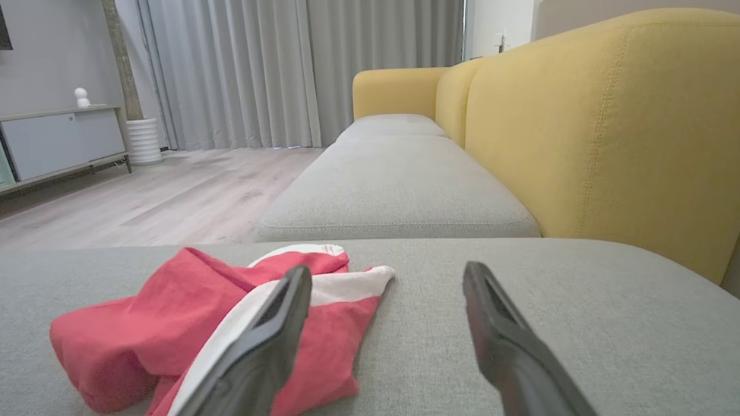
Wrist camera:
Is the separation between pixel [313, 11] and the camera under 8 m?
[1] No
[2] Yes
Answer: 2
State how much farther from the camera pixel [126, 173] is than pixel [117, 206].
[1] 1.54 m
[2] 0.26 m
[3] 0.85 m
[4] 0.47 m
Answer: 3
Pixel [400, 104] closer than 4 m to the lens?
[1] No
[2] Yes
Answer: 2
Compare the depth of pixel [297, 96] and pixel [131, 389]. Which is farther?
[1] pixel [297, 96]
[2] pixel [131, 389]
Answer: 1
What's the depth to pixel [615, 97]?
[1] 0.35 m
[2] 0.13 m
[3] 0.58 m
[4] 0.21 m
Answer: 3
